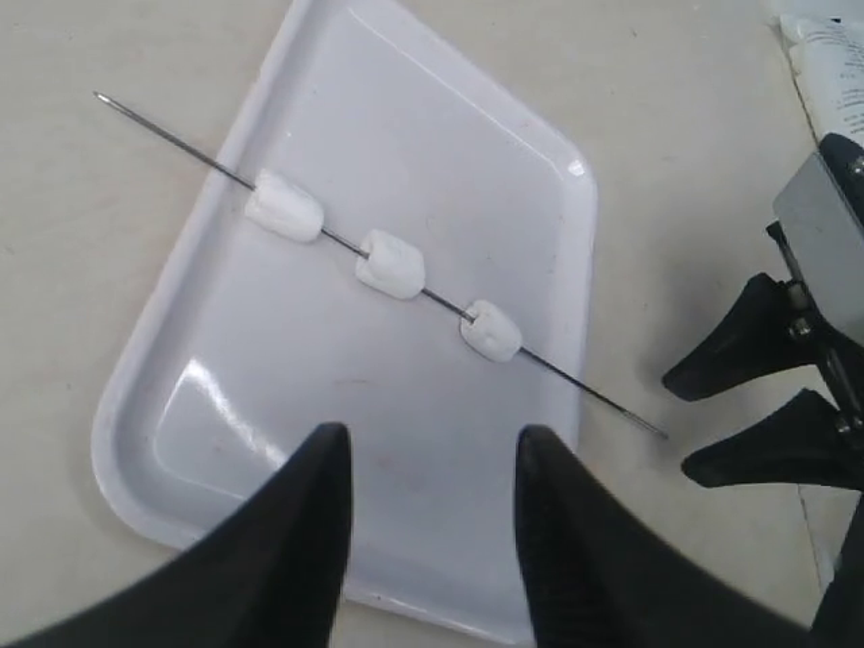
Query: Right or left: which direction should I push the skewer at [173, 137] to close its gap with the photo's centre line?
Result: Right
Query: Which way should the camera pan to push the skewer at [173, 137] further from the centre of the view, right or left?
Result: Right
